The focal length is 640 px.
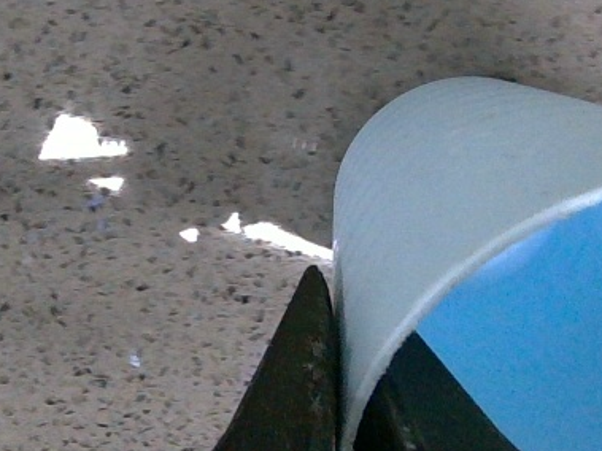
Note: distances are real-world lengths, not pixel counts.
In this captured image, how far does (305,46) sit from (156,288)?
6.8cm

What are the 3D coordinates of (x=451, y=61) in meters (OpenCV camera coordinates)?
(0.036, -0.039, 0.151)

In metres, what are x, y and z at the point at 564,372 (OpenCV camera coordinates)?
(0.054, 0.030, 0.135)

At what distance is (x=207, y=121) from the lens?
0.472 feet

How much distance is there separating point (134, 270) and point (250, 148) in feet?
0.133

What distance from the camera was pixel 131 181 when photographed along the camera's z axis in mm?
145

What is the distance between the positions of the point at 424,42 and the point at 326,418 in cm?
10.4

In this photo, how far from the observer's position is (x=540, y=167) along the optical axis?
0.249ft

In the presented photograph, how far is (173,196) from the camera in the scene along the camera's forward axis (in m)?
0.148

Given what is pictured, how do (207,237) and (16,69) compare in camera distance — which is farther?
(207,237)

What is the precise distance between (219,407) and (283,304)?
0.106 ft

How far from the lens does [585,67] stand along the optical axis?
0.158 metres

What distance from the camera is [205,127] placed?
144 mm

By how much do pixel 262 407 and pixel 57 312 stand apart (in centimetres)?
9.7

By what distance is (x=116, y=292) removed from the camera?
0.500 ft

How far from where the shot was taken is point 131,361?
15.8 cm

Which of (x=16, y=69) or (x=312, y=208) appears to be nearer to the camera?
(x=16, y=69)

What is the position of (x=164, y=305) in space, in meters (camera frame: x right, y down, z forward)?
(-0.034, 0.019, 0.156)

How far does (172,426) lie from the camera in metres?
0.166

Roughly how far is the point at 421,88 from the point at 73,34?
0.079 metres
